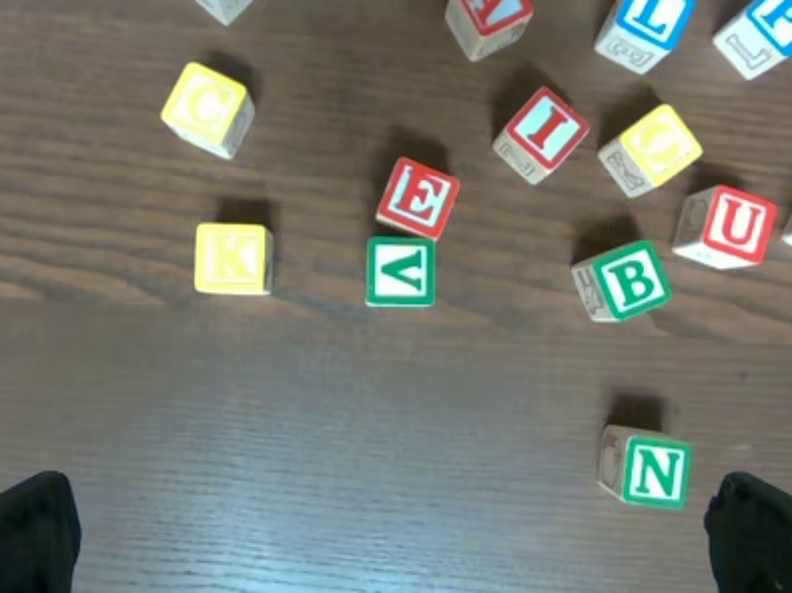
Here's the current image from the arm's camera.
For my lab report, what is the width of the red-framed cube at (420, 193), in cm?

3.0 cm

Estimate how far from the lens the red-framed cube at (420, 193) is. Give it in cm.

29.4 cm

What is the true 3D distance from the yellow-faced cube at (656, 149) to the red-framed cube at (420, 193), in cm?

11.2 cm

